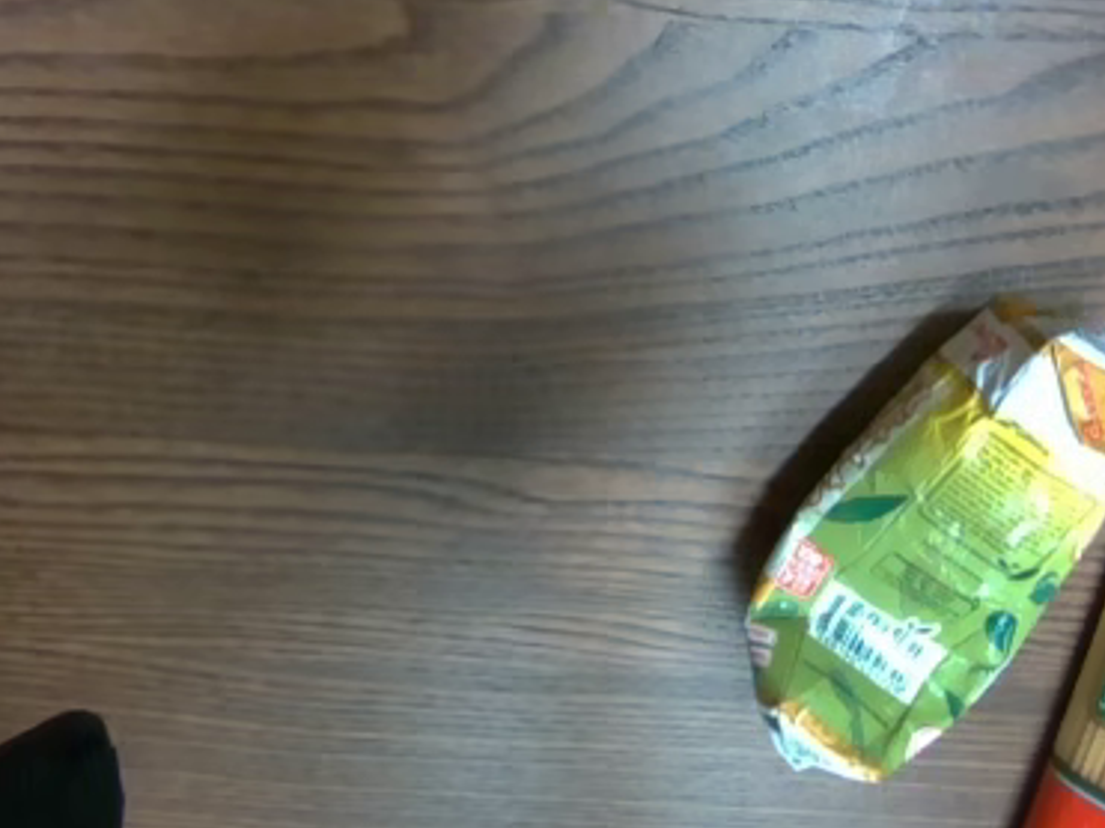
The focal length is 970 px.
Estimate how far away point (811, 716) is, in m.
0.26
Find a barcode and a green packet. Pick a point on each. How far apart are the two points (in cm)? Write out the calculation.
Barcode: at (889, 647), depth ≈ 26.2 cm
Green packet: at (954, 510), depth ≈ 24.3 cm
Difference in the image plane ≈ 4.0 cm
Depth difference = 26.2 - 24.3 = 1.9 cm
Total distance = √(difference in the image plane² + depth difference²) = √(4.0² + 1.9²) = 4.4 cm
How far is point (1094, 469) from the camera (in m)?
0.23
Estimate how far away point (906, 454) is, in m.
0.25
